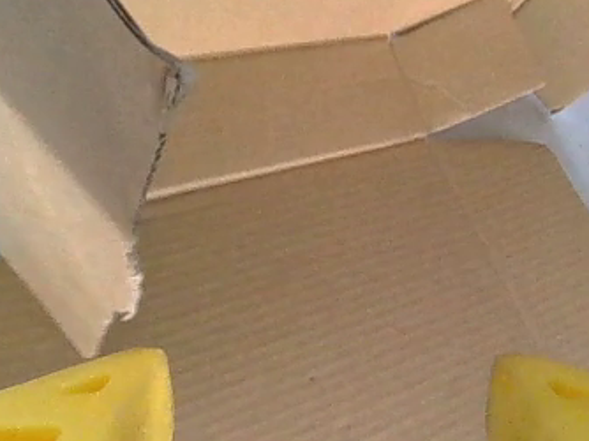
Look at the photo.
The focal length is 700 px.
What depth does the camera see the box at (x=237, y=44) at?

about 26.9 centimetres

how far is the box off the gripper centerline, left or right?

3.6 centimetres left

